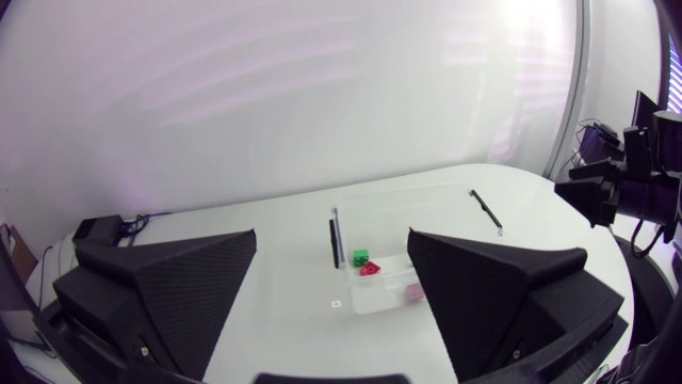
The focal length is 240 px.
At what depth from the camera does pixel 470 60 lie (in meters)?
0.626

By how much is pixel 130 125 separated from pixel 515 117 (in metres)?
1.399

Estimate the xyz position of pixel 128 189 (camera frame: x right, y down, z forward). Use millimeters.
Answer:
(-670, 51, 591)

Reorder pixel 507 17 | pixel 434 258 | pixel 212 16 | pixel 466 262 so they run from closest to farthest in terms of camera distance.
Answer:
pixel 466 262 → pixel 434 258 → pixel 212 16 → pixel 507 17

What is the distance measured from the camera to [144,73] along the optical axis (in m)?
0.442

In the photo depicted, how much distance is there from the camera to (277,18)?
1.548ft

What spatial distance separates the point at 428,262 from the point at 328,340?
38.5 cm

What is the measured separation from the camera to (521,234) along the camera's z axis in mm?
517

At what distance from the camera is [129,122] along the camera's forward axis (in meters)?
0.492

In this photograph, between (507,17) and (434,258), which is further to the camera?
(507,17)

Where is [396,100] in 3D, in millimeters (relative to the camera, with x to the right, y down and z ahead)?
(190, -211, 657)

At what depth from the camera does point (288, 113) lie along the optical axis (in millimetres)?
610

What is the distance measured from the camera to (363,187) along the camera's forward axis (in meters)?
0.754

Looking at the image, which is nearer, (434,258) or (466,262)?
(466,262)

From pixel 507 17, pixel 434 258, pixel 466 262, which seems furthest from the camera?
pixel 507 17

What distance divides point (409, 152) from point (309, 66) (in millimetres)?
423

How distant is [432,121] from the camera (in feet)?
2.366

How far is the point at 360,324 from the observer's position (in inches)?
15.35

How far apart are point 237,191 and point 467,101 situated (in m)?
0.812

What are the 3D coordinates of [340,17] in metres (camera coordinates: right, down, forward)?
(0.023, -0.381, 0.500)

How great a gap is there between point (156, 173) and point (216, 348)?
0.527 metres

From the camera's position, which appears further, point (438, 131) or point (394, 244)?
point (438, 131)

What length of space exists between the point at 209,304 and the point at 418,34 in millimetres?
710
